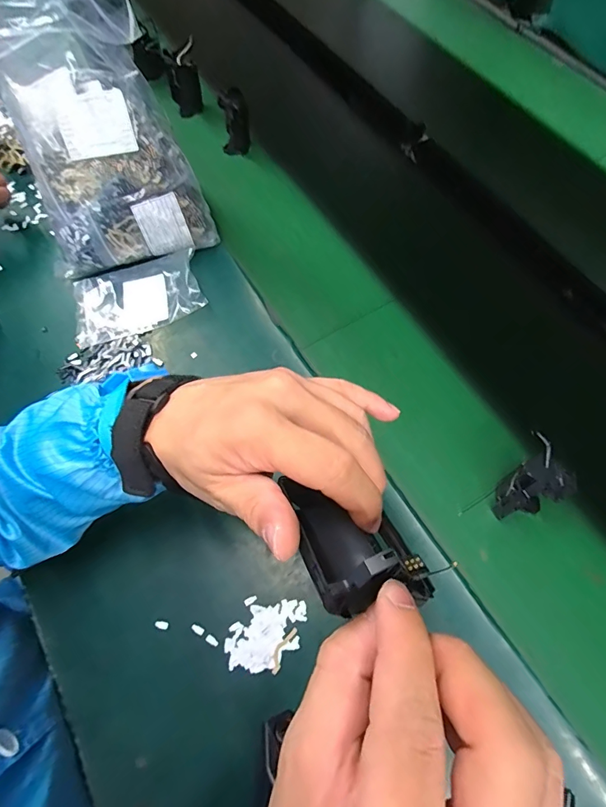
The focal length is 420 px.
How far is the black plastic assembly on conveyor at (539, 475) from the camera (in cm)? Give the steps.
Edge pixels: (492, 512), (562, 464)
Physical size ≈ 7.6 cm
Apparent size = √((562 - 492)² + (512 - 464)²) = 85 px
Distance = focal length × physical size / apparent size = 420 × 7.6 / 85 = 37.6 cm
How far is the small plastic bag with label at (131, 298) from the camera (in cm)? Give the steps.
Edge pixels: (76, 334), (206, 297)
Physical size ≈ 15.7 cm
Apparent size = √((206 - 76)² + (334 - 297)²) = 135 px
Distance = focal length × physical size / apparent size = 420 × 15.7 / 135 = 48.8 cm
